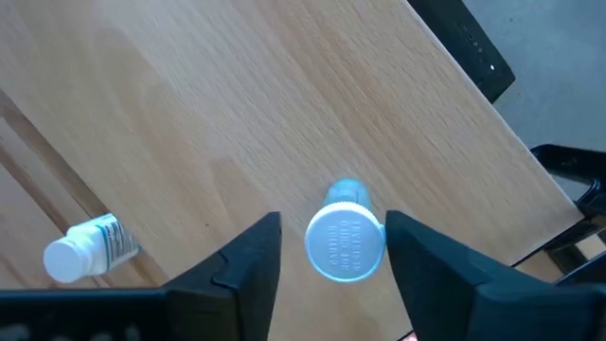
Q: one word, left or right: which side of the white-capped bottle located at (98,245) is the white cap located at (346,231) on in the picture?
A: right
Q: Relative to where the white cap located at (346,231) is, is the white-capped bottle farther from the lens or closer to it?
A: farther
